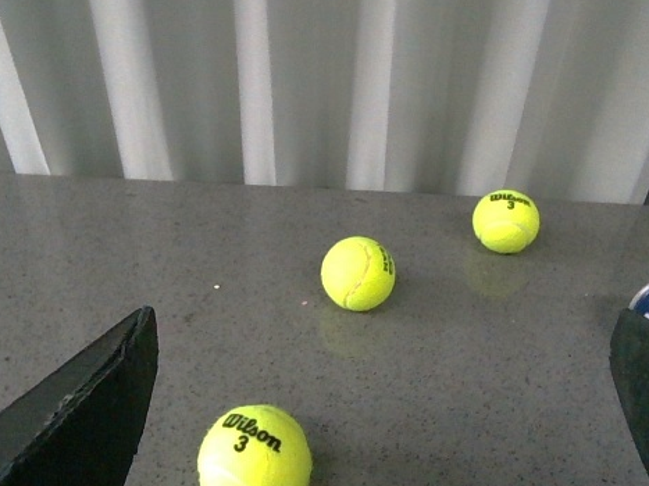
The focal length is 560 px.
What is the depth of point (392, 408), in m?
0.418
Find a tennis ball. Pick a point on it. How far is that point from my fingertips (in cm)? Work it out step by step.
Where the fingertips would meet: at (377, 332), depth ≈ 10.2 cm
Tennis ball: at (253, 463), depth ≈ 31.0 cm
Ahead = object depth − fingertip depth = 31.0 − 10.2 = 20.8 cm
Right of the fingertips ≈ -5.1 cm
Down from the fingertips ≈ 11.8 cm
Straight-line distance = √(ahead² + right² + down²) = √(20.8² + (-5.1)² + 11.8²) = 24.5 cm
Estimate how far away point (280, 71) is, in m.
0.624
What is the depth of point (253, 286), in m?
0.533
